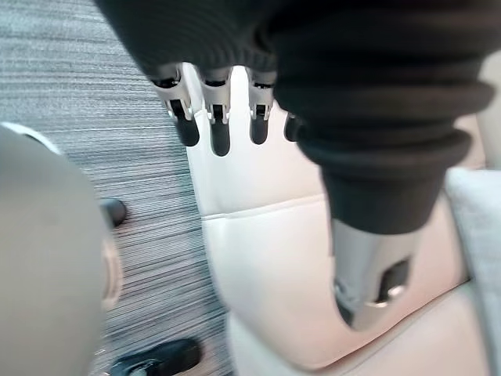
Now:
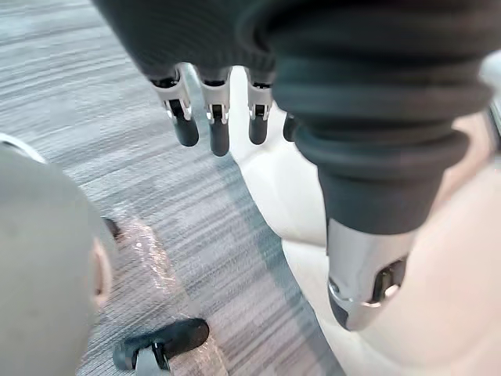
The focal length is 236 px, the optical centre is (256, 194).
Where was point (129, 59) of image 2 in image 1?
[123, 81]
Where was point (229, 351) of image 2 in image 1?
out of view
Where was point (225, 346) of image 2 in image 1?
out of view
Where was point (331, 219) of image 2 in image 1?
on the gripper
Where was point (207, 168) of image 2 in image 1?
[169, 204]
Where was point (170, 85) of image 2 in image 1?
on the gripper
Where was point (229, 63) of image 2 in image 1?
on the gripper
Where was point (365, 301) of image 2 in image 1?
on the gripper
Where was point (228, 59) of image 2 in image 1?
on the gripper
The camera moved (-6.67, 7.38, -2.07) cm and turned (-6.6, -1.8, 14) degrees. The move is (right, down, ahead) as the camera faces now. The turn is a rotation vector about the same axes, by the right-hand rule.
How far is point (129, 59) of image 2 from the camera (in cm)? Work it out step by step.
In image 1: (123, 81)
Lens distortion: small
Corrected for the turn = (123, 81) rotated by (6.6, 1.8, -14) degrees = (98, 85)
Parallax in x = 98 − 129 = -31 px
Pixels from centre = 98 − 256 = -158 px
Depth = (focal length × move right − pixels from centre × move ahead) ÷ parallax = (236 × (-6.67) − (-158) × (-2.07)) ÷ (-31) = (-1574.12 − 327.06) ÷ (-31) = -1901.18 ÷ (-31) = 61.3 cm
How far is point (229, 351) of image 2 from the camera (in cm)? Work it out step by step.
In image 1: out of view, so can't triangulate
Depth ≈ 57.9 cm
